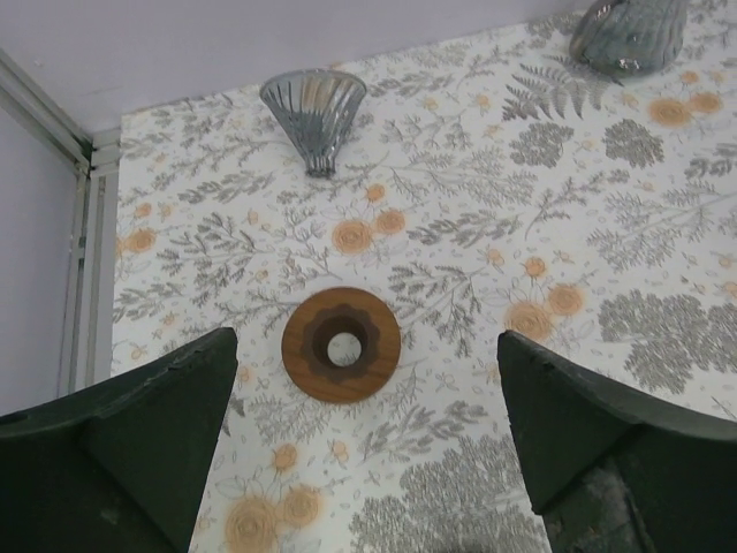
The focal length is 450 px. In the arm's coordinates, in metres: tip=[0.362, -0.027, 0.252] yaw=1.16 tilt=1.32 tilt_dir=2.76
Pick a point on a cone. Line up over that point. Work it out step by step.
Cone: at (313, 103)
Spot straight below the gripper: (397, 433)
Error right in the image ≈ -0.075 m
Error up in the image ≈ 0.310 m
Image right, in the arm's axes = (cos(yaw), sin(yaw)) = (cos(1.16), sin(1.16)) = (0.399, 0.917)
Image up, in the arm's axes = (-sin(yaw), cos(yaw)) = (-0.917, 0.399)
Move = error right × image right + error up × image up = -0.075 × (0.399, 0.917) + 0.310 × (-0.917, 0.399) = (-0.314, 0.055) m
Target = tip + move = (0.362, -0.027) + (-0.314, 0.055) = (0.048, 0.028) m
Length of the move = √((-0.314)² + 0.055²) = 0.319 m
Lined up to begin with (within 0.02 m)? 0.319 ≥ 0.02, so no
